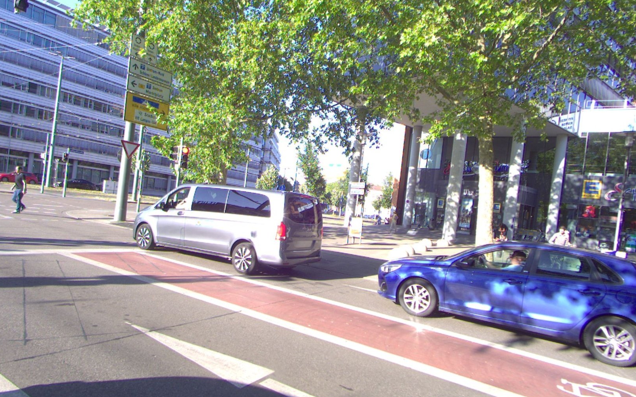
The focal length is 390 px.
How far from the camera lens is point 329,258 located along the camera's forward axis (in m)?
12.1

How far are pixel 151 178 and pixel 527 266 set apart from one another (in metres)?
75.6

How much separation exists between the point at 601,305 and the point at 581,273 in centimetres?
142

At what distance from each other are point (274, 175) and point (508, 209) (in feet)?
100

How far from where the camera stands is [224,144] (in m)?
16.4

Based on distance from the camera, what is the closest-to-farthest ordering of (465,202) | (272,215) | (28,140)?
1. (272,215)
2. (465,202)
3. (28,140)

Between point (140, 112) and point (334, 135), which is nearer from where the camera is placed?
point (140, 112)

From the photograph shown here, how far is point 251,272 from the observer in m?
8.18

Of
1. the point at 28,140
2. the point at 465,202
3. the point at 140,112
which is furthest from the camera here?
the point at 28,140

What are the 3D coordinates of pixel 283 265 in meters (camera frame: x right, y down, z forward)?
(-0.72, 1.35, 7.98)

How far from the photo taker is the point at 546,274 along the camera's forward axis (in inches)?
225

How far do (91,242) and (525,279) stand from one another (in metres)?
10.3

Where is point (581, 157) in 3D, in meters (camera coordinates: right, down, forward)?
(22.80, -3.41, 34.57)

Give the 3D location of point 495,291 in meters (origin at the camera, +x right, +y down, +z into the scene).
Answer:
(2.71, 1.37, 5.99)

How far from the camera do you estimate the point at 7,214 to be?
14.7m

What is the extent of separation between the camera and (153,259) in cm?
888

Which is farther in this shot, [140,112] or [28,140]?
[28,140]

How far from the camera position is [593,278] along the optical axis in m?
5.59

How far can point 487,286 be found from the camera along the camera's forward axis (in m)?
6.06

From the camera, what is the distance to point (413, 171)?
3735 centimetres

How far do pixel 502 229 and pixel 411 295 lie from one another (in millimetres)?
25427

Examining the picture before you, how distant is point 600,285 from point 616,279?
272 millimetres
